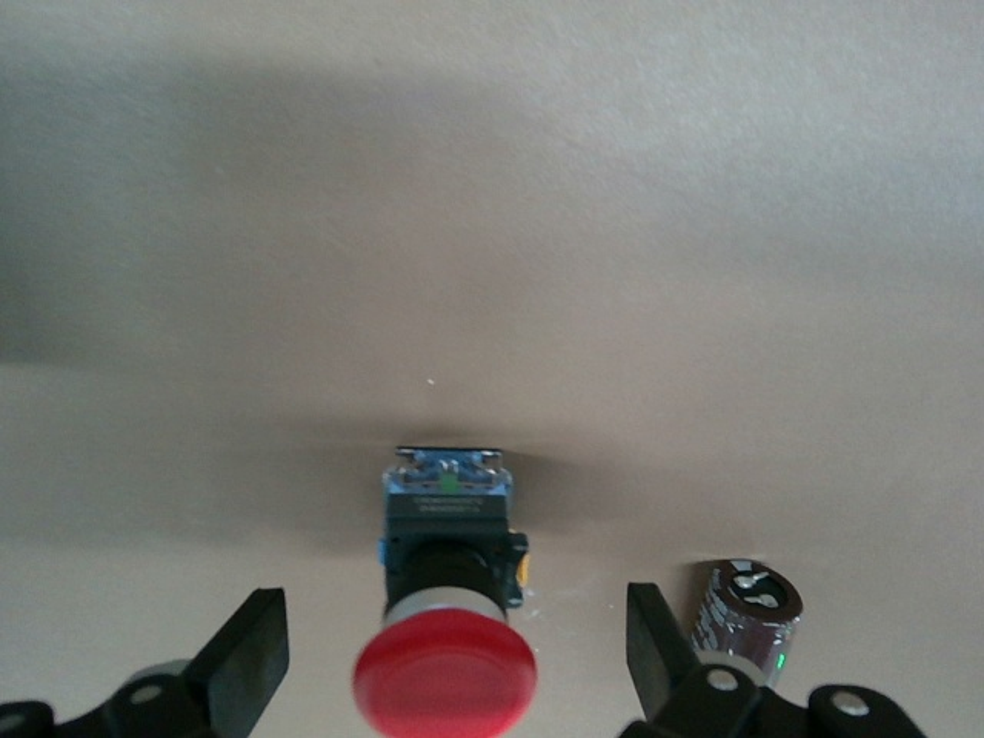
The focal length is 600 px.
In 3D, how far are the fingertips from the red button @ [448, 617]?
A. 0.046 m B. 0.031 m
A
